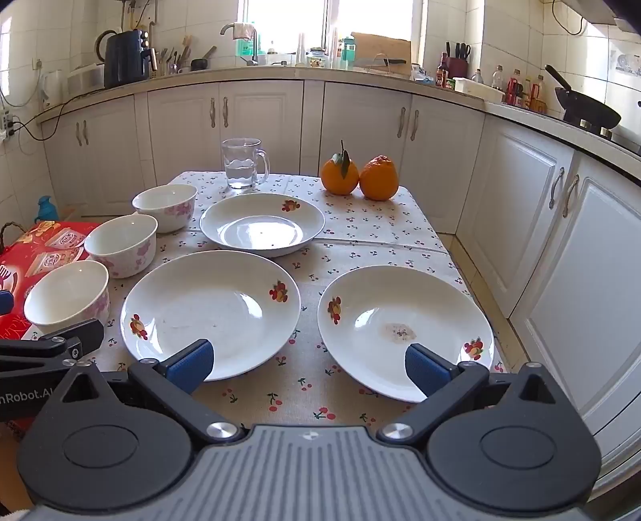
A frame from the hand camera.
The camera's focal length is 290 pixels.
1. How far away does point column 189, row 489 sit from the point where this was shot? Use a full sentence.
The distance from the camera to point column 189, row 489 comes out to 3.8 cm.
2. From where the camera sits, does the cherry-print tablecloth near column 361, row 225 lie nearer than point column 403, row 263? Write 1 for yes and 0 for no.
0
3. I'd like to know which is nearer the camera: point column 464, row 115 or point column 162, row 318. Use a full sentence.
Comparing point column 464, row 115 and point column 162, row 318, the smaller distance from the camera belongs to point column 162, row 318.
